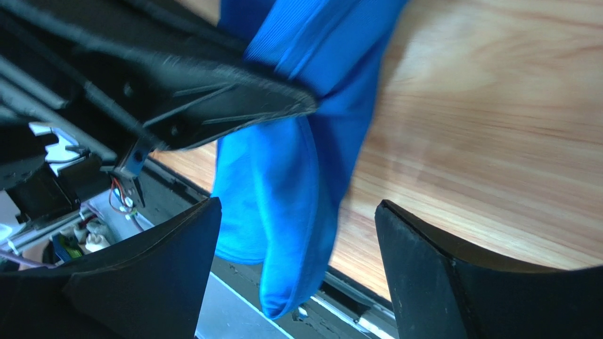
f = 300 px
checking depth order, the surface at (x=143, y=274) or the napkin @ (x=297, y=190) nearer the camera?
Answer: The surface at (x=143, y=274).
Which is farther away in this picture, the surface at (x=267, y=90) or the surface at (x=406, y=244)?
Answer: The surface at (x=267, y=90).
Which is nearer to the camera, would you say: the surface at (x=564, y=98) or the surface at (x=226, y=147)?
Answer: The surface at (x=564, y=98).
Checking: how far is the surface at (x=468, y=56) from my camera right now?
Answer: 11.9 cm.
